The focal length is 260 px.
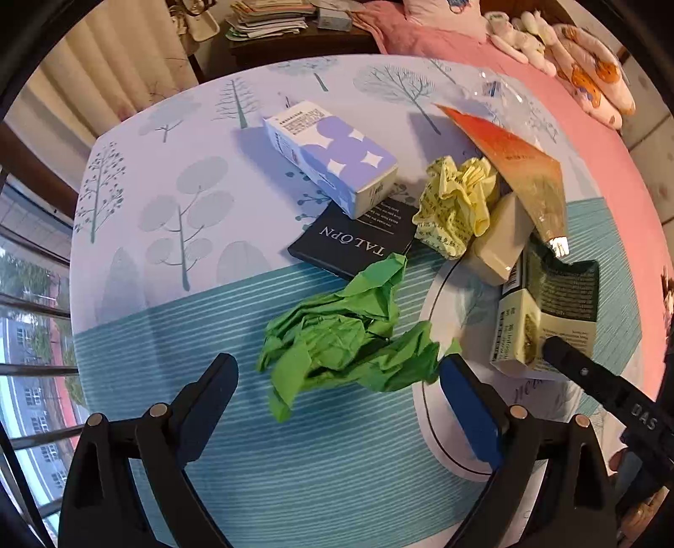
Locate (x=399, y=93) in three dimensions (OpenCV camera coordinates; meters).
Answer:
(0.064, -0.192, 0.202)

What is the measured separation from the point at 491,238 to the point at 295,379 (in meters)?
0.13

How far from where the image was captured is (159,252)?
0.15m

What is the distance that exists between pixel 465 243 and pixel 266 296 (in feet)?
0.40

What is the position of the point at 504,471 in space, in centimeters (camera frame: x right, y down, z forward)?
(4.3, 4.8, 4.2)

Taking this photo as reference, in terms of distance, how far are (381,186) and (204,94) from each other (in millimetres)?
221

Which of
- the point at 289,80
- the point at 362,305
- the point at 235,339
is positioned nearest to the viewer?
the point at 362,305

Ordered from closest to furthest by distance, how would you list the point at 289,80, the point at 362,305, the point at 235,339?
the point at 362,305 → the point at 235,339 → the point at 289,80

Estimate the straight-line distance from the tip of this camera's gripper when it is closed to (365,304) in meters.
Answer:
0.03

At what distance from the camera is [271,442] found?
13.2 cm

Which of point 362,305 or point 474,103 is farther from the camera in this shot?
point 474,103

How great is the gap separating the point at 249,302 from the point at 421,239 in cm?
10.9

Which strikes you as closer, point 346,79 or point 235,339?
point 235,339

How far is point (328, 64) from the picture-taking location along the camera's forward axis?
208 mm

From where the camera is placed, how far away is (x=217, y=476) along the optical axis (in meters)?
0.12

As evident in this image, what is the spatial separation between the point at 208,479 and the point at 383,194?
0.726 ft

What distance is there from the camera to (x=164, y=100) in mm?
187

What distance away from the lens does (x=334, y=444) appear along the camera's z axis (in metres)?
0.14

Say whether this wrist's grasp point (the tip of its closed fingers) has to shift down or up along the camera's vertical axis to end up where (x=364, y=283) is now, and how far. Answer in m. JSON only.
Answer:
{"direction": "up", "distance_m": 0.036}

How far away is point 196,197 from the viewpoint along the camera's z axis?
0.532 feet

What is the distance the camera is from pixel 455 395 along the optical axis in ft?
0.30

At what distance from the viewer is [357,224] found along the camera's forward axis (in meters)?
0.16

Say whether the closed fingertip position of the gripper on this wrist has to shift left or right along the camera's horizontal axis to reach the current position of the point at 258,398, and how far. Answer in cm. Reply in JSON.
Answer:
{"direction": "left", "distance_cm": 4.5}

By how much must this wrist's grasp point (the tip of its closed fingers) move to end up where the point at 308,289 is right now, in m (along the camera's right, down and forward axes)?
(-0.016, -0.032, 0.023)

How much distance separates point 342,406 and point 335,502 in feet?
0.24

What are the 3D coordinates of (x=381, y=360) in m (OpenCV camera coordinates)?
(0.019, 0.032, 0.106)

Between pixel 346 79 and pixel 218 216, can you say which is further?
pixel 346 79
